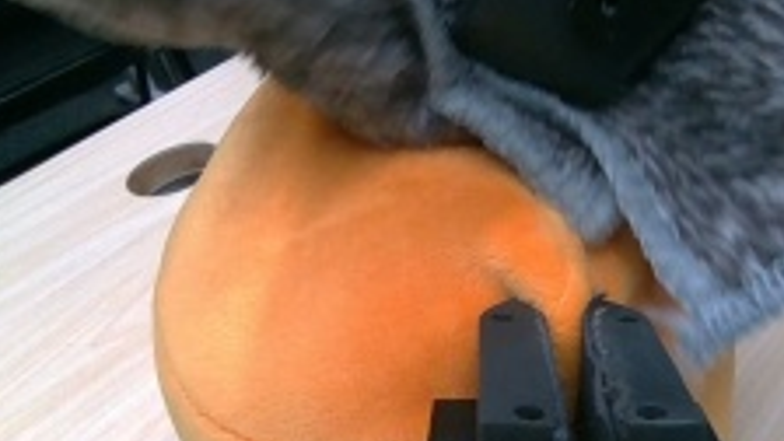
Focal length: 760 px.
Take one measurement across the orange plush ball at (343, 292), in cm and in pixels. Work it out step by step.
Physical span ≈ 5.9 cm
Opposite edges: (177, 411), (508, 175)
Apparent span = √((508 − 177)² + (411 − 175)²) = 407 px
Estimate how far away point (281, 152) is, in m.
0.116
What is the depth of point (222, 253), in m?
0.118
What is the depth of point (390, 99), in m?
0.115
